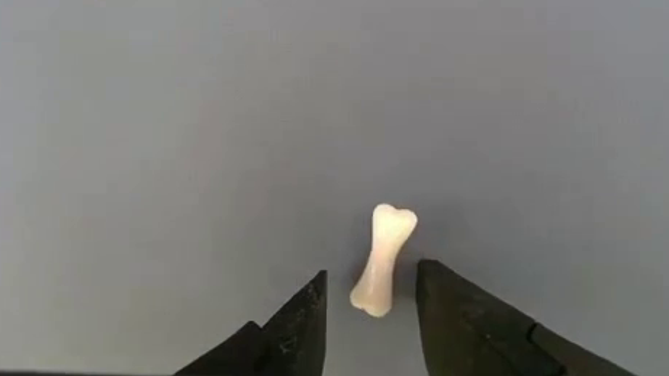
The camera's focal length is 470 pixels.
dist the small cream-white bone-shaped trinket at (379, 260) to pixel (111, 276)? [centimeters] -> 6.4 centimetres
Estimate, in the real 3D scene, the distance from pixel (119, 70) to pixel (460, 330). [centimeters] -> 8.8 centimetres
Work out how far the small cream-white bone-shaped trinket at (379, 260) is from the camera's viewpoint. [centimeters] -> 10.7 centimetres
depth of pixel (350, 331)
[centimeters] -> 11.0 centimetres
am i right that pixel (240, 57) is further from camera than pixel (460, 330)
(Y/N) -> Y
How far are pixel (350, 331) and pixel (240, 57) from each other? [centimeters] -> 6.7 centimetres
